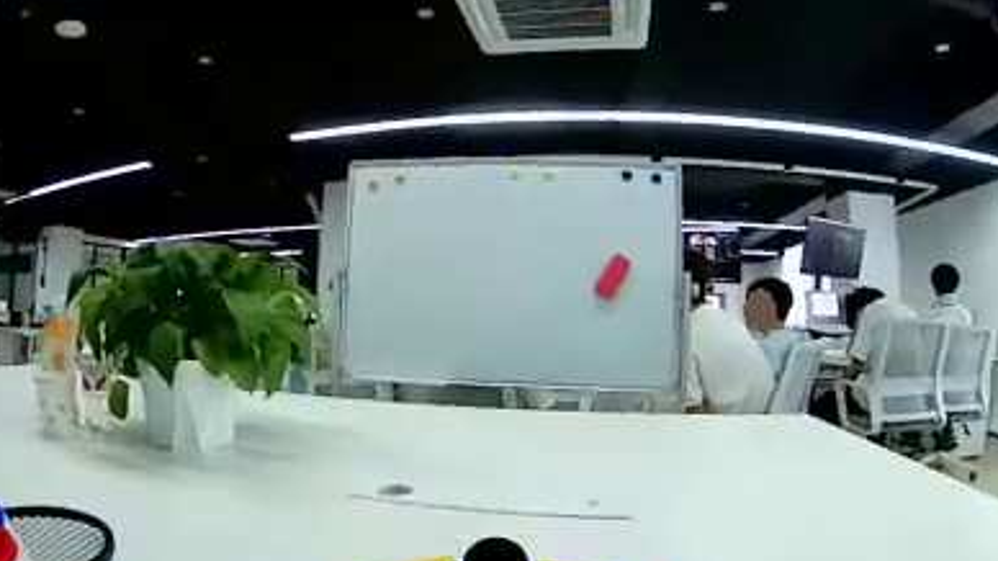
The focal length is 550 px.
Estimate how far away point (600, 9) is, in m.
2.33
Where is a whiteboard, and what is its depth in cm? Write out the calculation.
Position in the image: (477, 258)
Edge pixels: (343, 275), (680, 275)
Size in the image = 680 − 343 = 337 px
Real size ≈ 89.5 cm
Distance = focal length × real size ÷ size in the image = 550 × 89.5 ÷ 337 = 146.1 cm
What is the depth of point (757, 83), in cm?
321.7
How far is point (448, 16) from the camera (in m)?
2.73
